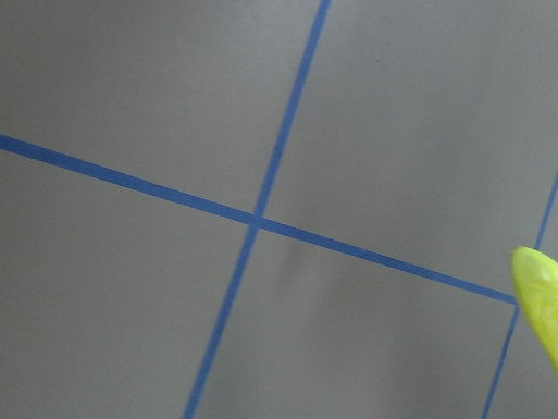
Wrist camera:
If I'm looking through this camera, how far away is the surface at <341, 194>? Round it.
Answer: About 19in
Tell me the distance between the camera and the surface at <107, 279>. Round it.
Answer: About 16in
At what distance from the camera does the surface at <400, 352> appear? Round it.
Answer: About 22in
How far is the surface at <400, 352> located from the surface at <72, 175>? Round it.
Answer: About 15in
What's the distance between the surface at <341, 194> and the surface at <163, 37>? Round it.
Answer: About 8in
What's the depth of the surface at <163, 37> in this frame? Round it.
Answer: About 16in
